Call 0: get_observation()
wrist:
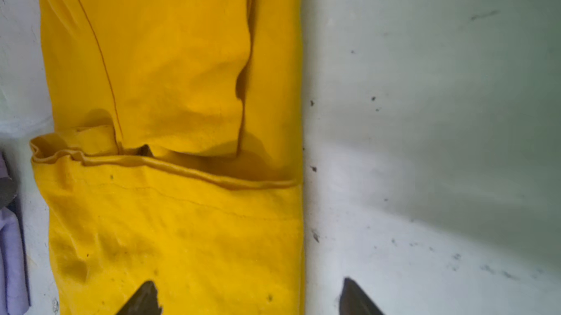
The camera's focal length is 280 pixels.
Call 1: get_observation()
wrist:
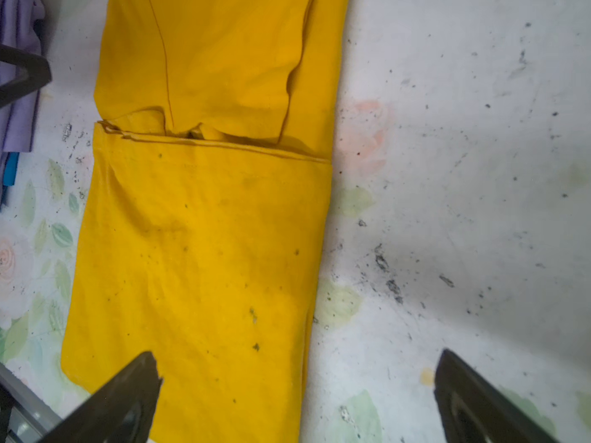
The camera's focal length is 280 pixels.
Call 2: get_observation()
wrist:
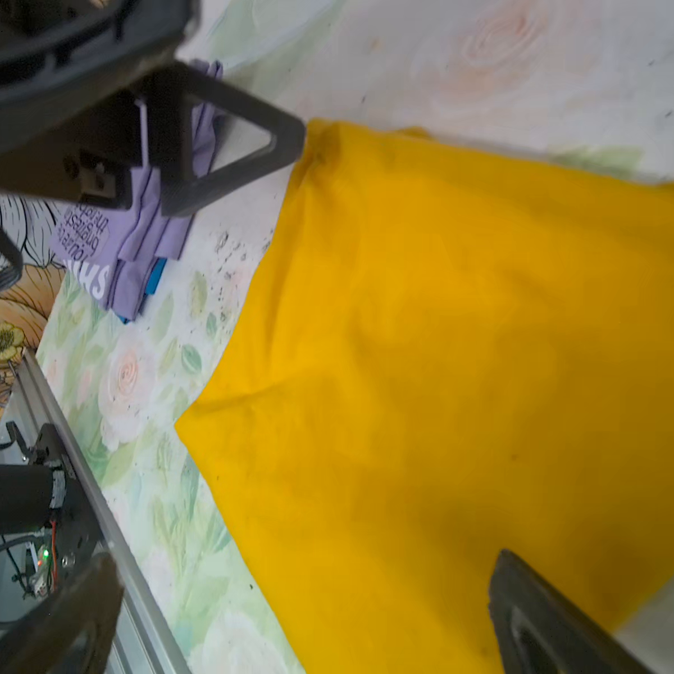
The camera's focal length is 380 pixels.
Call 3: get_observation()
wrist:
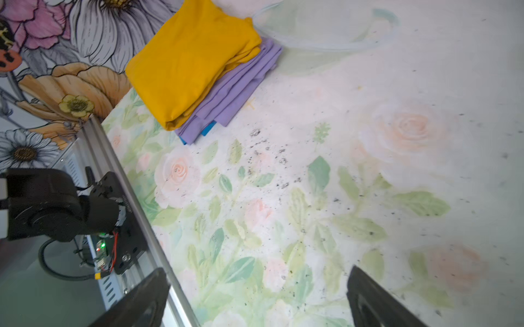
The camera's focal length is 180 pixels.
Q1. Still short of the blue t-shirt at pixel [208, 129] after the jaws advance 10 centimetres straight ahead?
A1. yes

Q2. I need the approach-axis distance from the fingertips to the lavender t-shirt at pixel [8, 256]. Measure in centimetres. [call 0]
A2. 15.3 centimetres ahead.

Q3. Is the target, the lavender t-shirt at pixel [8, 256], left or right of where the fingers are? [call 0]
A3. Left, I think.

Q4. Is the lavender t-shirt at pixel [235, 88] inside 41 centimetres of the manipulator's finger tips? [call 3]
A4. yes

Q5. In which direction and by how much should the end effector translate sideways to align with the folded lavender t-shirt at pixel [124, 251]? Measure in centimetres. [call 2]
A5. 15.9 centimetres left, more or less.

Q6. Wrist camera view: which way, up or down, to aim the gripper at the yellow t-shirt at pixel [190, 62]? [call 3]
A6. It's up.

